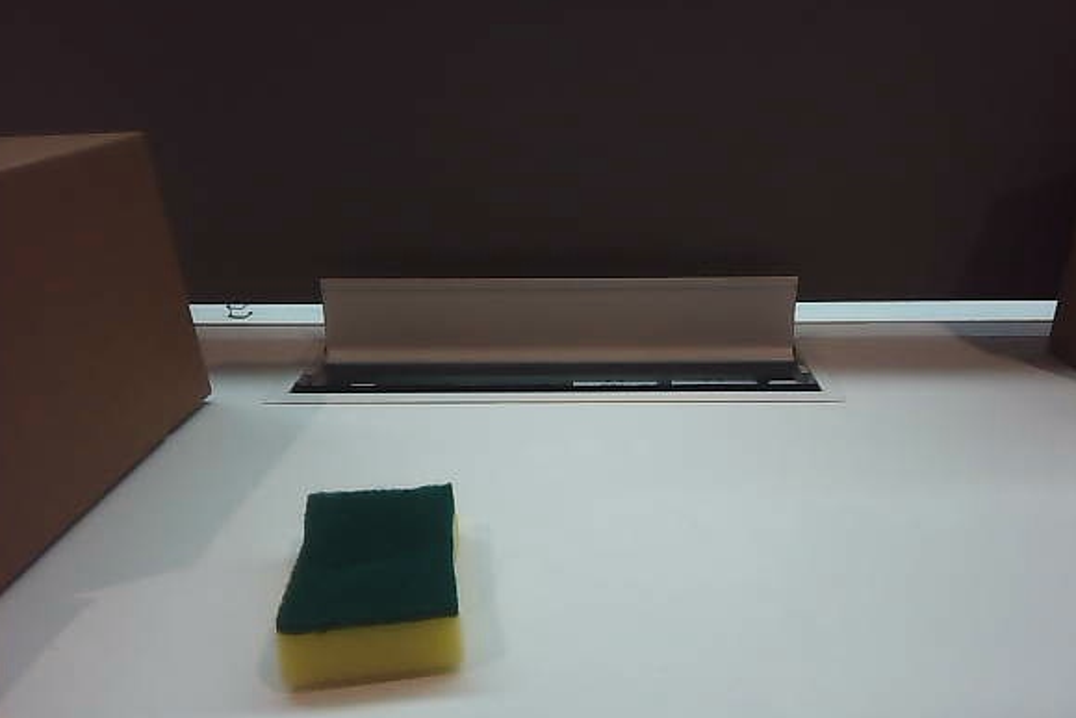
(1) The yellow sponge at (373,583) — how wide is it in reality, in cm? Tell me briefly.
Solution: In reality, the yellow sponge at (373,583) is 6.9 centimetres wide.
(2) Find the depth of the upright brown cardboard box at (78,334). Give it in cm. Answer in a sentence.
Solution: The upright brown cardboard box at (78,334) is at a depth of 44.0 centimetres.
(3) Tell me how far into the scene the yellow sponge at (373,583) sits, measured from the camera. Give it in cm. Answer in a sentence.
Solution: The z-distance from the camera to the yellow sponge at (373,583) is 34.7 centimetres.
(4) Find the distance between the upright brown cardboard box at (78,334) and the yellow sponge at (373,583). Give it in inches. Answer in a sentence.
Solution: The direct distance between the upright brown cardboard box at (78,334) and the yellow sponge at (373,583) works out to 9.0 inches.
